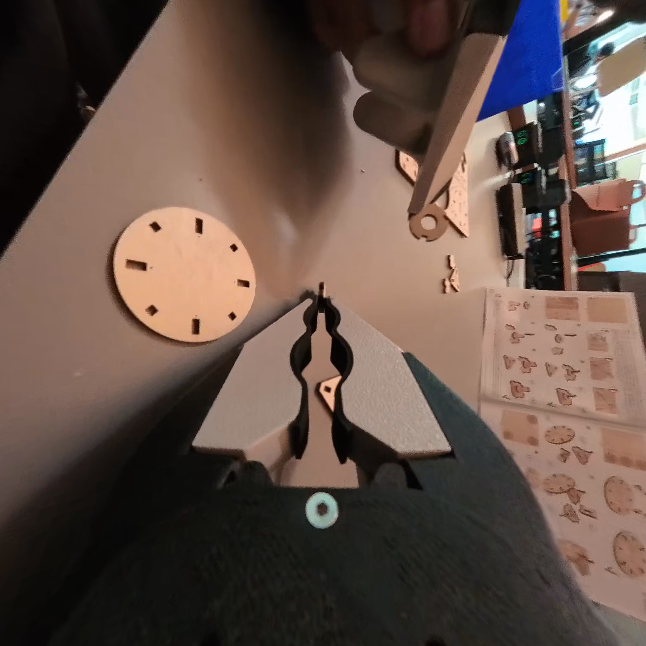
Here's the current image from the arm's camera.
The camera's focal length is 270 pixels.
Question: The spot at x=66, y=473 is how far from the spot at x=35, y=85 (cm)?
Answer: 12 cm.

Question: Measure how much further back the spot at x=426, y=314 is relative to the spot at x=66, y=473. Answer in cm.
Answer: 18 cm.

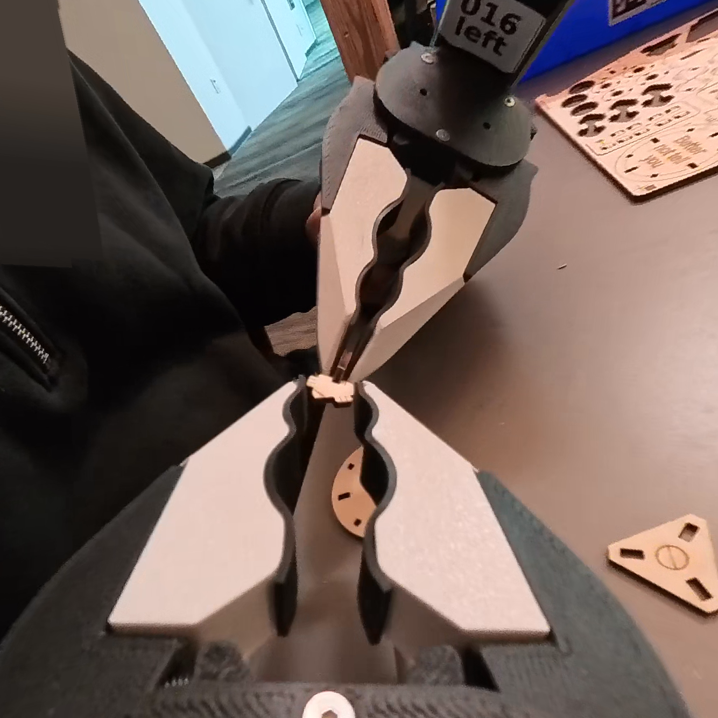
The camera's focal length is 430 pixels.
Question: The spot at x=572, y=311 is how far from the spot at x=192, y=51 (cm)?
Answer: 448 cm.

Question: Measure how much further back the spot at x=586, y=322 is relative to the spot at x=443, y=559. Answer in cm.
Answer: 14 cm.

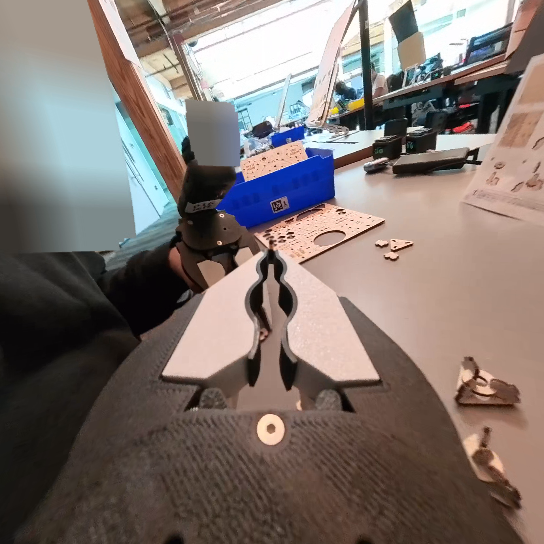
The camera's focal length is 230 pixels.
Question: The spot at x=217, y=43 is how far from the spot at x=406, y=56 (cm)?
Answer: 482 cm.

Question: Measure how much further back the spot at x=310, y=20 is relative to the spot at x=235, y=282. Answer in cm.
Answer: 471 cm.

